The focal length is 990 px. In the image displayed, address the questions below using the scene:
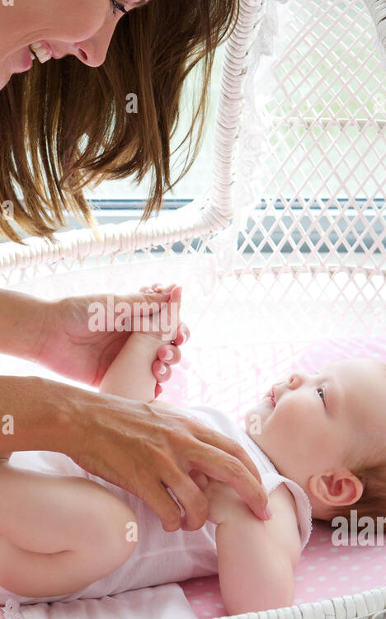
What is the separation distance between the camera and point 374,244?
1.77 m

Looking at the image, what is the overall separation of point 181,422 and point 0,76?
16.5 inches

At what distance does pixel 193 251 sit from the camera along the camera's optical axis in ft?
5.77

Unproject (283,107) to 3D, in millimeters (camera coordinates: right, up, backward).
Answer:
(157, 353, -1770)

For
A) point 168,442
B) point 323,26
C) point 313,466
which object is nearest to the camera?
point 168,442

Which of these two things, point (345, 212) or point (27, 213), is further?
point (345, 212)

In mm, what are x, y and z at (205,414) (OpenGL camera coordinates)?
(17, -138, -1299)

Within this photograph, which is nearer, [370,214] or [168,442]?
[168,442]

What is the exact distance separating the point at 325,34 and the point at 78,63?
1.72ft

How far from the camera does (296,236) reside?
8.15 ft

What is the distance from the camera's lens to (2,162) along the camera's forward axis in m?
1.35

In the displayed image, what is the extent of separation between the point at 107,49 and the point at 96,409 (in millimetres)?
446

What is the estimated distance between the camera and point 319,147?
177 centimetres

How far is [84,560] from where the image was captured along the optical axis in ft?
3.40

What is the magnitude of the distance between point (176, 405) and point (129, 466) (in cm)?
45

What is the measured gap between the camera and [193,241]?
6.27ft

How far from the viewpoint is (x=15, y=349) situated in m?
1.34

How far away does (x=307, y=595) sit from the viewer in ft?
3.77

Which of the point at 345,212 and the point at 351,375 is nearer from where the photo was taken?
the point at 351,375

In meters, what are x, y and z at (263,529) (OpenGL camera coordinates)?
(0.08, -0.24, -1.08)

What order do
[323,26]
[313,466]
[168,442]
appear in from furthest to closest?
1. [323,26]
2. [313,466]
3. [168,442]

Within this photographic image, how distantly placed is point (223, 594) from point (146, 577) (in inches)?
4.0

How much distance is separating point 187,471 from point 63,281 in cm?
69
